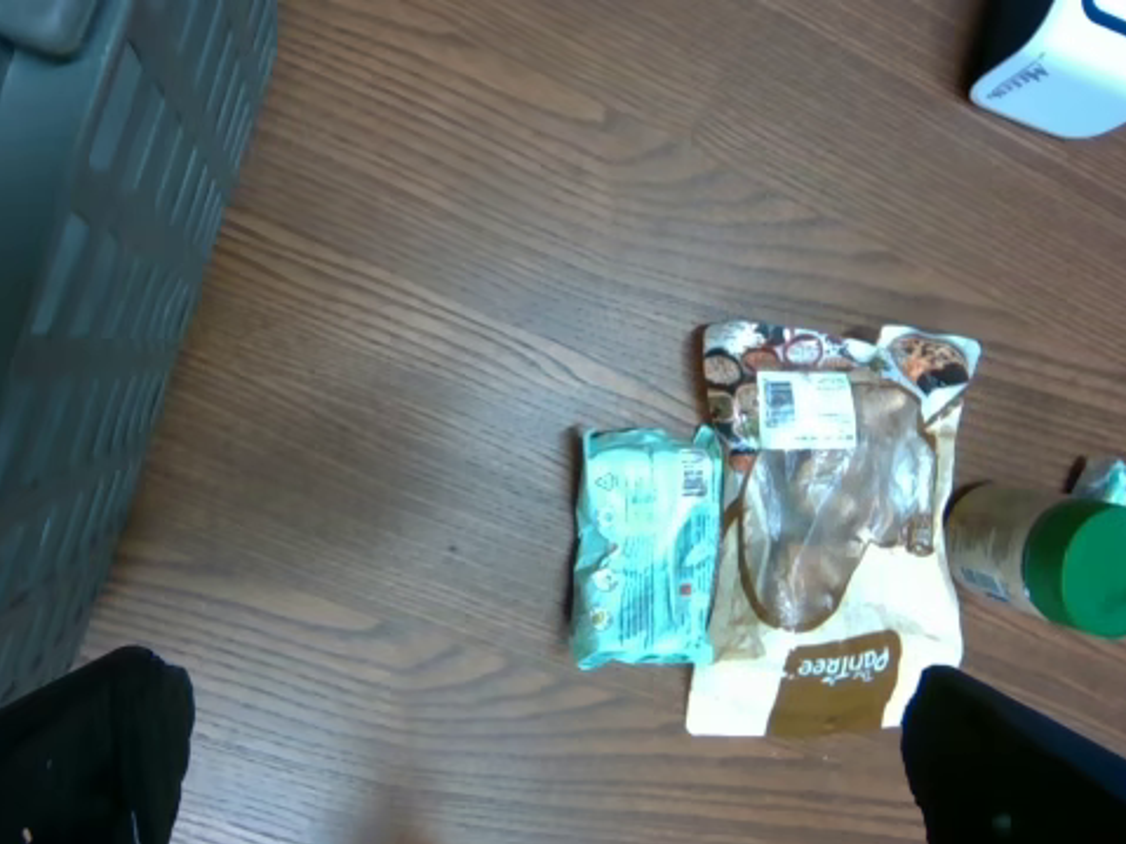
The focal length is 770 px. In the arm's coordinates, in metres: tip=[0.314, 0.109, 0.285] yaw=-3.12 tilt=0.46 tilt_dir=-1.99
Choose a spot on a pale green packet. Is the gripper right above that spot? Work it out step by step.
Pale green packet: pixel (652, 473)
Spot straight below the gripper: (416, 469)
Offset right in the picture ≈ 0.115 m
Offset up in the picture ≈ 0.000 m
Picture right, in the arm's axes = (cos(yaw), sin(yaw)) = (cos(-3.12), sin(-3.12)) = (-1.000, -0.022)
Picture up, in the arm's axes = (-sin(yaw), cos(yaw)) = (0.022, -1.000)
Move = offset right · picture right + offset up · picture up = 0.115 · (-1.000, -0.022) + 0.000 · (0.022, -1.000) = (-0.115, -0.003) m
Target = tip + move = (0.314, 0.109) + (-0.115, -0.003) = (0.199, 0.106) m
Length of the move = √((-0.115)² + (-0.003)²) = 0.115 m
Lined up (within 0.02 m)? 0.115 ≥ 0.02, so no
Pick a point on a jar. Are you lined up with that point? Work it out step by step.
Jar: pixel (1066, 556)
Spot straight below the gripper: (416, 469)
Offset right in the picture ≈ 0.302 m
Offset up in the picture ≈ -0.037 m
Picture right, in the arm's axes = (cos(yaw), sin(yaw)) = (cos(-3.12), sin(-3.12)) = (-1.000, -0.022)
Picture up, in the arm's axes = (-sin(yaw), cos(yaw)) = (0.022, -1.000)
Move = offset right · picture right + offset up · picture up = 0.302 · (-1.000, -0.022) + (-0.037) · (0.022, -1.000) = (-0.303, 0.030) m
Target = tip + move = (0.314, 0.109) + (-0.303, 0.030) = (0.011, 0.139) m
Length of the move = √((-0.303)² + 0.030²) = 0.304 m
Lined up (within 0.02 m)? 0.304 ≥ 0.02, so no
